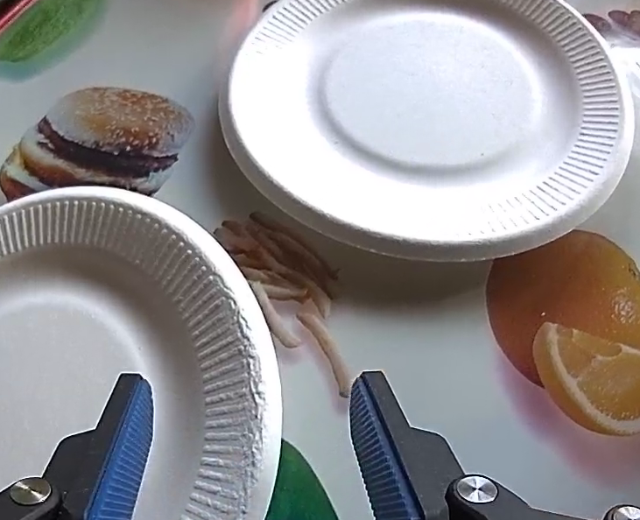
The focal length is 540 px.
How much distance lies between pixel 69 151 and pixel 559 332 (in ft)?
0.717

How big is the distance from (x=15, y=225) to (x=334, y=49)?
0.523 ft

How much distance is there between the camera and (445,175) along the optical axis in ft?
0.647

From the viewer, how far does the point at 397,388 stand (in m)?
0.163

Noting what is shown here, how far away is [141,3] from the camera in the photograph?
0.937 feet

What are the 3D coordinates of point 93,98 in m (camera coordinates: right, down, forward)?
(-0.112, -0.082, 0.245)

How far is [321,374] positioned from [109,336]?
0.245 ft

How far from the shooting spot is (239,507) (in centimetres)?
13.6

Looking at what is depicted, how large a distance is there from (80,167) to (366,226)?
134 mm

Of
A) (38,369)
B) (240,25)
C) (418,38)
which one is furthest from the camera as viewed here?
(240,25)

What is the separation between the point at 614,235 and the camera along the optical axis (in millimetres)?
184

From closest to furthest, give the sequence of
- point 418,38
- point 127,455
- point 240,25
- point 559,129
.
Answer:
point 127,455, point 559,129, point 418,38, point 240,25

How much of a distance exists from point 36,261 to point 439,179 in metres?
0.157

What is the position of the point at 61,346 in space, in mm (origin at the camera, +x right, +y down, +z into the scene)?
(-92, 32, 176)

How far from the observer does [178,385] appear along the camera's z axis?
0.539 ft

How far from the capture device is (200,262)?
16.7 centimetres

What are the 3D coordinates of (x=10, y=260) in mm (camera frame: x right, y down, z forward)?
(-121, 1, 186)

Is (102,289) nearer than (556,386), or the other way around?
(556,386)

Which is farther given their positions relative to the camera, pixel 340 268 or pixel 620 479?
pixel 340 268

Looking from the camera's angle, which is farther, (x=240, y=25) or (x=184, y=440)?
(x=240, y=25)

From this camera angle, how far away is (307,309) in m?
0.178

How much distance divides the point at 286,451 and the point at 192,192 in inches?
4.26

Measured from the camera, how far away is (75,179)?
219mm
